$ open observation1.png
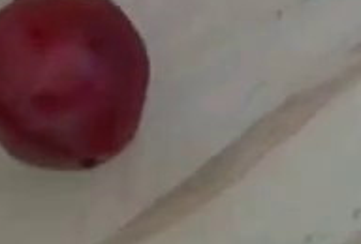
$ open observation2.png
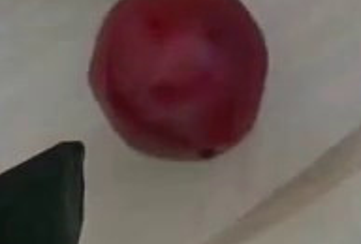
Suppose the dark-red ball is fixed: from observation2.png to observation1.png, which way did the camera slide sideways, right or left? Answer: Right
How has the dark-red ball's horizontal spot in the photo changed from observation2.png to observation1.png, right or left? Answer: Left
